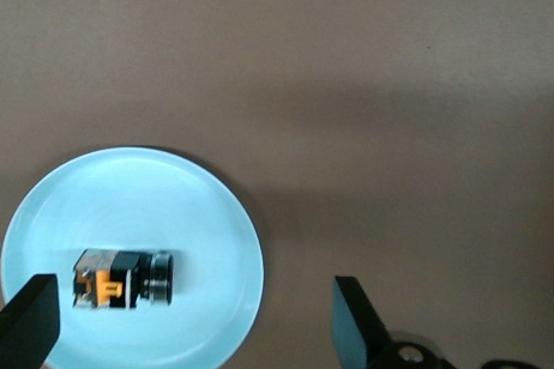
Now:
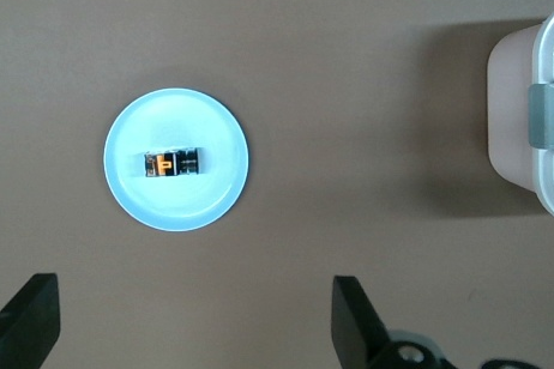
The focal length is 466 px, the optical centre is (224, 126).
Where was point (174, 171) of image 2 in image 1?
[126, 301]
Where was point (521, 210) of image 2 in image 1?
out of view
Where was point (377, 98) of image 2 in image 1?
[497, 193]
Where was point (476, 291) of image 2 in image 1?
out of view
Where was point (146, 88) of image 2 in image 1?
[93, 136]
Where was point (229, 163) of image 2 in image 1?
[229, 280]
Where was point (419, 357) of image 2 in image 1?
on the gripper
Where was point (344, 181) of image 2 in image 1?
[421, 326]
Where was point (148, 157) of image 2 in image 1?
[80, 271]
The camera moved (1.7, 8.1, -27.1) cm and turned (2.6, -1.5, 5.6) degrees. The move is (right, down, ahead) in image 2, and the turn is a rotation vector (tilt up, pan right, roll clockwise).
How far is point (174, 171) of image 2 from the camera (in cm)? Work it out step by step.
Match in image 1: (126, 301)
Lens distortion: small
Without the rotation = (126, 301) rotated by (-2.6, 1.5, -5.6) degrees = (156, 333)
Shift in y = 333 - 171 = 162 px
Pixels from centre = 333 - 126 = 207 px
Depth = (focal length * move down - pixels from centre * move ahead) / shift = (466 * 8.1 - 207 * (-27.1)) / 162 = (3774.6 - (-5609.7)) / 162 = 9384.3 / 162 = 57.9 cm
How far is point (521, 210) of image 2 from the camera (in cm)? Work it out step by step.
Match in image 1: out of view, so can't triangulate
Depth by eye ≈ 61.5 cm
